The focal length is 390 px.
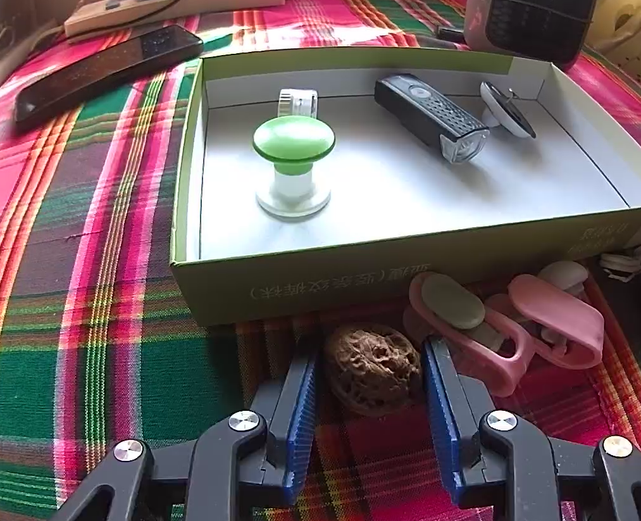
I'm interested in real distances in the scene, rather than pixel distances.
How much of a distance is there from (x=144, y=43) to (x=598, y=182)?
14.08 inches

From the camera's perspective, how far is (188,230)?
0.439 ft

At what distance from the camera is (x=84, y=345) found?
129mm

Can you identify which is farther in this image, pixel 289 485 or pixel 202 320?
pixel 202 320

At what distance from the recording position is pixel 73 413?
0.11 metres

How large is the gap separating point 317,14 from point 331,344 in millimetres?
356

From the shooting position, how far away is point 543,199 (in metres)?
0.18

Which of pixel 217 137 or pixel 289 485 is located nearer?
pixel 289 485

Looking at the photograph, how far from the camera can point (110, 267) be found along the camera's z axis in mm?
151

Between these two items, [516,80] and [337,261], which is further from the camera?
[516,80]

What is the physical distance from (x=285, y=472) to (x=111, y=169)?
0.604 ft

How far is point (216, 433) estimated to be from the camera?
0.08 m

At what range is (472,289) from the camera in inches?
5.78

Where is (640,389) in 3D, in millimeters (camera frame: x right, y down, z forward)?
(133, 57, 118)

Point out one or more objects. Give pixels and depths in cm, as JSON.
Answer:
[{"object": "open green cardboard box", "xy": [307, 283], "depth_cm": 12.2}, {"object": "rough walnut", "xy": [374, 368], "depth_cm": 10.0}]

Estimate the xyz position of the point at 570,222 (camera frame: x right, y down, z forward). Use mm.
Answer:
(94, -14, 125)

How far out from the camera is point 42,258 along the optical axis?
152 mm

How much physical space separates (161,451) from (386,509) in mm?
69
